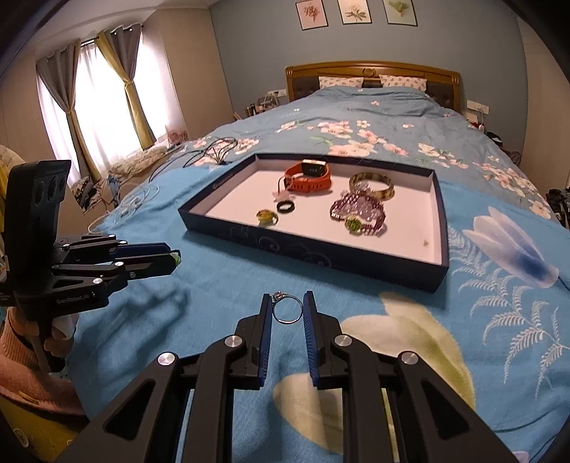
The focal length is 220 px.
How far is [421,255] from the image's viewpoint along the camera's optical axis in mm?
178

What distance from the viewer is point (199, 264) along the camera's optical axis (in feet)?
0.72

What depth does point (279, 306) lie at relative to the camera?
0.17 metres

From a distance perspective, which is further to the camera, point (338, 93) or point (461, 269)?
point (338, 93)

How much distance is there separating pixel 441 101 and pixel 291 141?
181.4cm

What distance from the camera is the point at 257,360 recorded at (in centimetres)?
7.1

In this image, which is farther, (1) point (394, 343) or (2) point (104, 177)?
(2) point (104, 177)

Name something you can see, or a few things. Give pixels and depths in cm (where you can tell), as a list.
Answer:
- silver ring (287, 309)
- tray (320, 260): 18.7 cm

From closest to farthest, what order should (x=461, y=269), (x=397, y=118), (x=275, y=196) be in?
(x=461, y=269)
(x=275, y=196)
(x=397, y=118)

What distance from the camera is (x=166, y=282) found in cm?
20.7

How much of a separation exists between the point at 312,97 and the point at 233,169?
178.7cm

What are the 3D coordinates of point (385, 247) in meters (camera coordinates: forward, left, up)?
(0.194, -0.094, -0.001)

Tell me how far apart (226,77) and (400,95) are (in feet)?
7.30

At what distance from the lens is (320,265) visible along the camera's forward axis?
0.19 metres

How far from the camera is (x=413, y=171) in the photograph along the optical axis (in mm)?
255

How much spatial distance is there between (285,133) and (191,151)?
21.66 inches

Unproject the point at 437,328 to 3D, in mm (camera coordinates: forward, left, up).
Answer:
(124, -111, -60)

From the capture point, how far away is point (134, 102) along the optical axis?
1.59 metres
